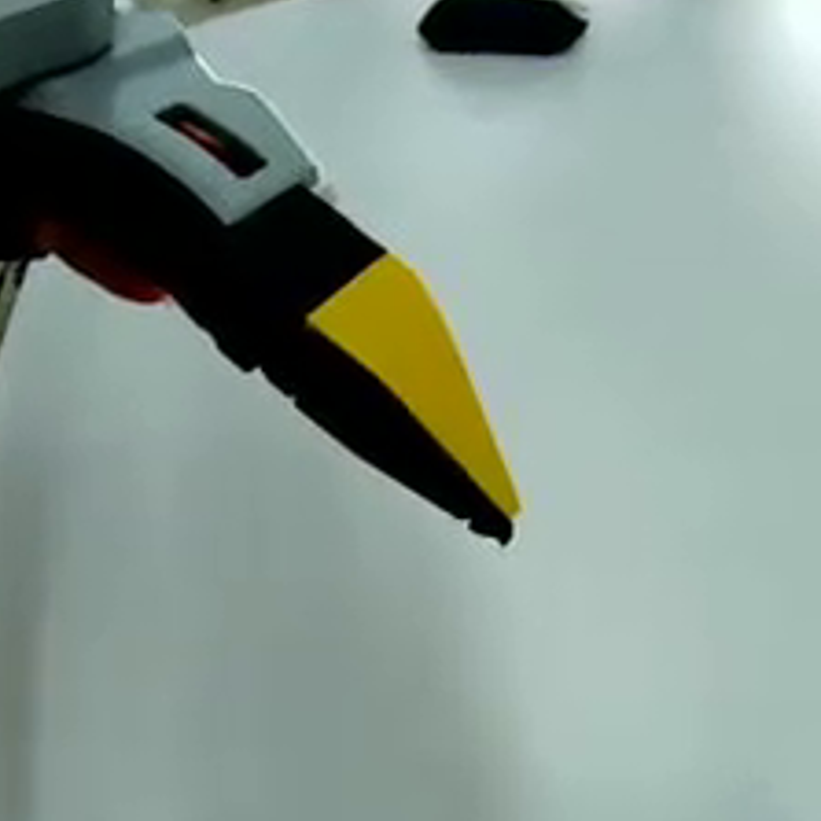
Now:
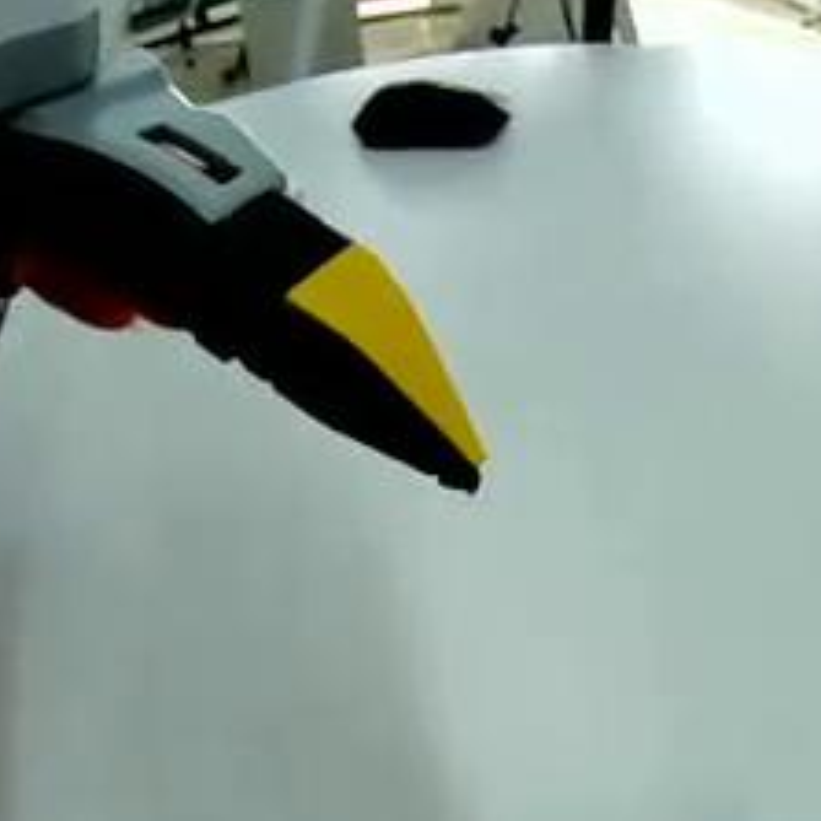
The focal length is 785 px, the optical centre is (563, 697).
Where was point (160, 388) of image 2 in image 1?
hidden
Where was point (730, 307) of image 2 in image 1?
[812, 249]
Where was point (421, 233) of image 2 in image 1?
[487, 141]
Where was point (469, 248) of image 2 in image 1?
[537, 167]
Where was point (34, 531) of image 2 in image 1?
[68, 455]
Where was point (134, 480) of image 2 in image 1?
[173, 403]
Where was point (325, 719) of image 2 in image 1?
[360, 670]
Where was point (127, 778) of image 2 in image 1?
[154, 720]
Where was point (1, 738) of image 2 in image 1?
[29, 672]
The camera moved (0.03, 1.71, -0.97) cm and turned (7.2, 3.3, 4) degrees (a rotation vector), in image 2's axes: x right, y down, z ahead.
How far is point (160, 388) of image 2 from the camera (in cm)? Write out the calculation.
Match in image 1: hidden, so can't triangulate
Depth ≈ 28.1 cm
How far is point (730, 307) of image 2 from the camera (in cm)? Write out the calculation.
Match in image 1: (812, 249)
Lens distortion: too large to triangulate
Depth ≈ 31.2 cm
